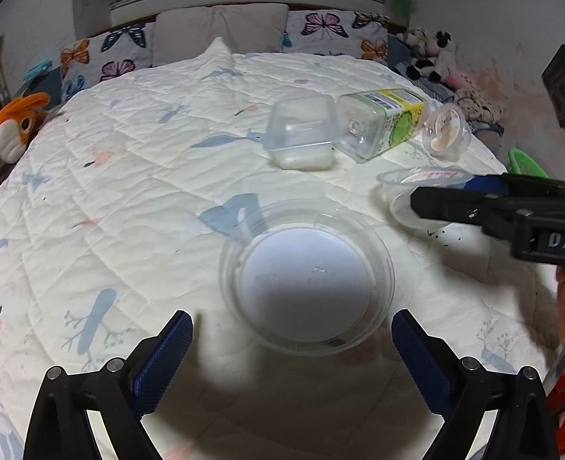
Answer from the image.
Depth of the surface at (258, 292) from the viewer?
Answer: 13.7 cm.
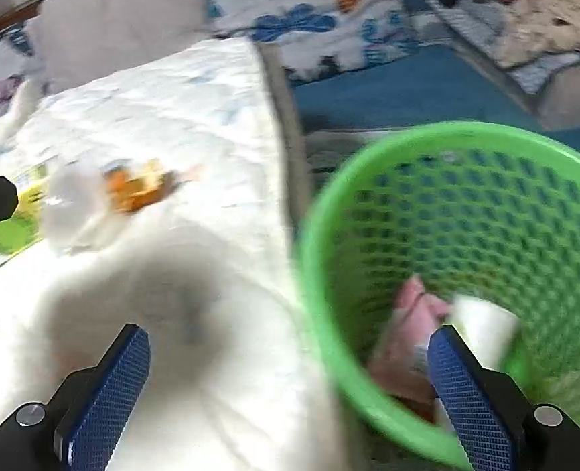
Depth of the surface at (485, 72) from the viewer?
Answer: 101.0 cm.
